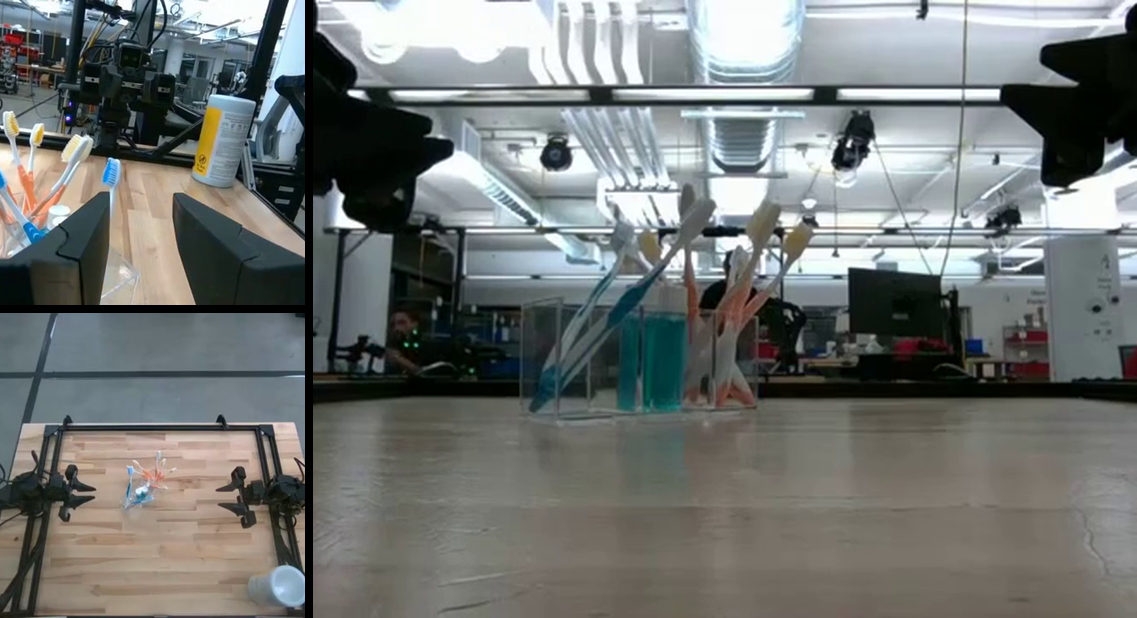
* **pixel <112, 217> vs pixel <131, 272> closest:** pixel <131, 272>
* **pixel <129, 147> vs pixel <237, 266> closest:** pixel <237, 266>
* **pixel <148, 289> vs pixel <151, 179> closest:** pixel <148, 289>
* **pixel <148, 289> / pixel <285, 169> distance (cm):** 65.8
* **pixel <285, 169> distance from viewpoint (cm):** 81.4
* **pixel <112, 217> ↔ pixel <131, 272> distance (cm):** 9.6
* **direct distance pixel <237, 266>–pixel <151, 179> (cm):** 44.3
